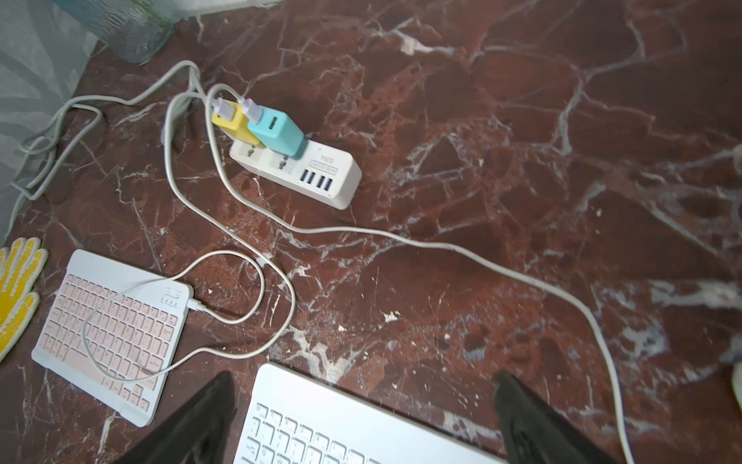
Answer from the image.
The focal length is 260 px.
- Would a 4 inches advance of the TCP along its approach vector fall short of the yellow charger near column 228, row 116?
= Yes
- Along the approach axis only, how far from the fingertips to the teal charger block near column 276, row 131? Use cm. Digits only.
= 19
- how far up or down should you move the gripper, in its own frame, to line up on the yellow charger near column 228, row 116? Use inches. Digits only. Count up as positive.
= 3
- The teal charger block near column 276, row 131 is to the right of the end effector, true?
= No
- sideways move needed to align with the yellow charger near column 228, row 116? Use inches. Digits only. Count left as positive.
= 5
